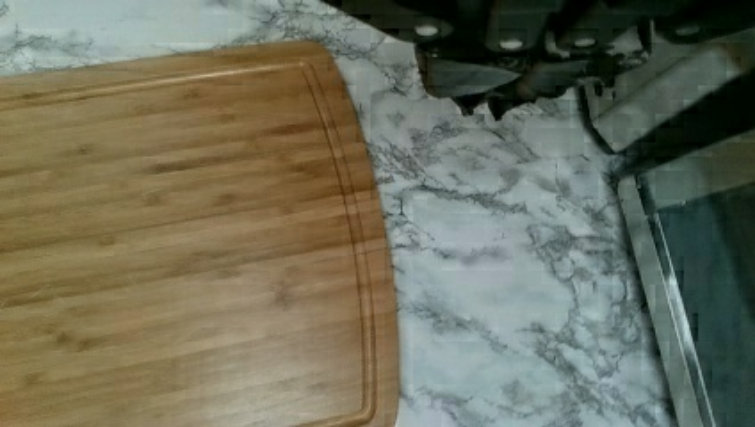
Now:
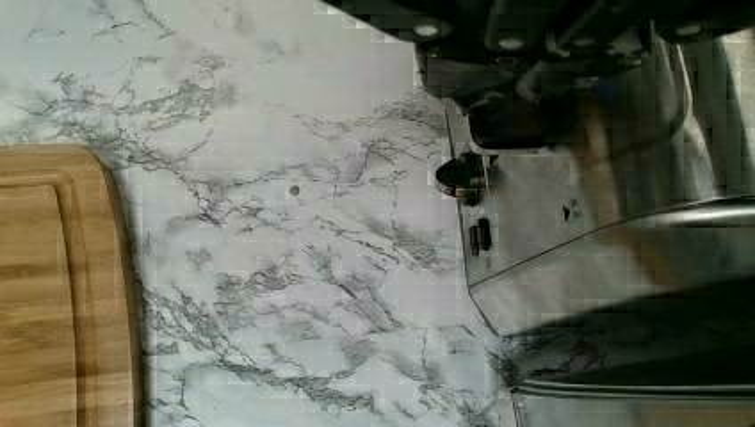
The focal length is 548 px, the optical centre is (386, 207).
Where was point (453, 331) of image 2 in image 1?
[574, 159]
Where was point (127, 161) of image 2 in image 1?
[335, 53]
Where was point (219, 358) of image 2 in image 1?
[421, 184]
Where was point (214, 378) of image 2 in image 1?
[420, 196]
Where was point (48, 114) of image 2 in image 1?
[274, 22]
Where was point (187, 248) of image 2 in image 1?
[387, 112]
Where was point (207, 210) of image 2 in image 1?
[395, 85]
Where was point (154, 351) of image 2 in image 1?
[378, 181]
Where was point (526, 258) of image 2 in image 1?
[651, 81]
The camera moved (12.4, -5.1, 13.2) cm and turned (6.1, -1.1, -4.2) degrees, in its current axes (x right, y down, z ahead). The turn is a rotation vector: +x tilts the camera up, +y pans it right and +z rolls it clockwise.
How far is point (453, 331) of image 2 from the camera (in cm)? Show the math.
In image 1: (574, 159)
Lens distortion: small
Corrected for the turn = (574, 159) rotated by (-6.1, 1.1, 4.2) degrees = (586, 232)
Parallax in x = 586 - 453 = 133 px
Pixels from centre = 586 - 386 = 200 px
Depth = (focal length * move right - pixels from centre * move ahead) / parallax = (548 * 12.4 - 200 * 13.2) / 133 = (6795.2 - 2640) / 133 = 4155.2 / 133 = 31.2 cm
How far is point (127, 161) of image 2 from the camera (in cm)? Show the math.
In image 1: (335, 53)
Lens distortion: small
Corrected for the turn = (335, 53) rotated by (-6.1, 1.1, 4.2) degrees = (356, 112)
Parallax in x = 356 - 127 = 229 px
Pixels from centre = 356 - 386 = -30 px
Depth = (focal length * move right - pixels from centre * move ahead) / parallax = (548 * 12.4 - (-30) * 13.2) / 229 = (6795.2 - (-396)) / 229 = 7191.2 / 229 = 31.4 cm
